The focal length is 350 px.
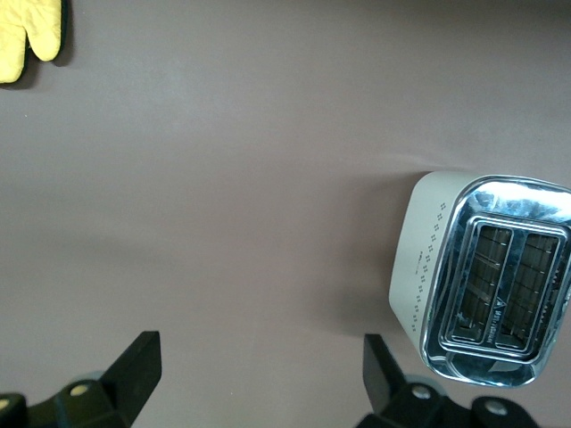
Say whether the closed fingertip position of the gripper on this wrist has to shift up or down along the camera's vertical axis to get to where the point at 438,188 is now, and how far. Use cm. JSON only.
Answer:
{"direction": "up", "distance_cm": 9.5}

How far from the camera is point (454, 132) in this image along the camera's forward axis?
53.6 cm

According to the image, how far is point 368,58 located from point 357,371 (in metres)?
0.52

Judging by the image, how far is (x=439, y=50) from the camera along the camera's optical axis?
0.52 meters

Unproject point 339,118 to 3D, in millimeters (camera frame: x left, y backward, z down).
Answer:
(-81, -538, -152)

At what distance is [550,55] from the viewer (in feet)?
1.69

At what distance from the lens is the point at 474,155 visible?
54.0cm

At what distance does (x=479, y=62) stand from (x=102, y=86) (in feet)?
1.93

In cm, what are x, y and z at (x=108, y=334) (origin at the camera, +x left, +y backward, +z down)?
(31.8, -60.7, 21.2)

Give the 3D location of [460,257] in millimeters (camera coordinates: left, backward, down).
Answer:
(-195, -387, 47)

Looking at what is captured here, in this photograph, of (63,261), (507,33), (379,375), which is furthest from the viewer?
(63,261)

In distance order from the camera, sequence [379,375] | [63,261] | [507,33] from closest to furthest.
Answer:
1. [379,375]
2. [507,33]
3. [63,261]

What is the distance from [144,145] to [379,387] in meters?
0.54

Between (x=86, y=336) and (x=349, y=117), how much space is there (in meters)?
0.59

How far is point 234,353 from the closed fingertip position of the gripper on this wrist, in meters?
0.48

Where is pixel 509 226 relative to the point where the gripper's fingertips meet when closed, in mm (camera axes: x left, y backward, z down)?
(-254, -211, -47)

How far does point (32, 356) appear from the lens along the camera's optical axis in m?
0.62

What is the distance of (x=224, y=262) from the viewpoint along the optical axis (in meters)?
0.58

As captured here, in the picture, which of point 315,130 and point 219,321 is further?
point 219,321

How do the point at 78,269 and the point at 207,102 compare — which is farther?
the point at 78,269

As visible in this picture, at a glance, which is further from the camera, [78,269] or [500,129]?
[78,269]

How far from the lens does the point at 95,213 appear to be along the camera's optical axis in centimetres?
57.5

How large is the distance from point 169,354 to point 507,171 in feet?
2.11

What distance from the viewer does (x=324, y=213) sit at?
0.56m

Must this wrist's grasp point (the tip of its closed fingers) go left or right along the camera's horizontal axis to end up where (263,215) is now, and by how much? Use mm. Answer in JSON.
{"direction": "left", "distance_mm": 29}

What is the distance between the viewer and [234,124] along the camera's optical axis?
1.789ft

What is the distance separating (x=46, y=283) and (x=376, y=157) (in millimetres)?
602
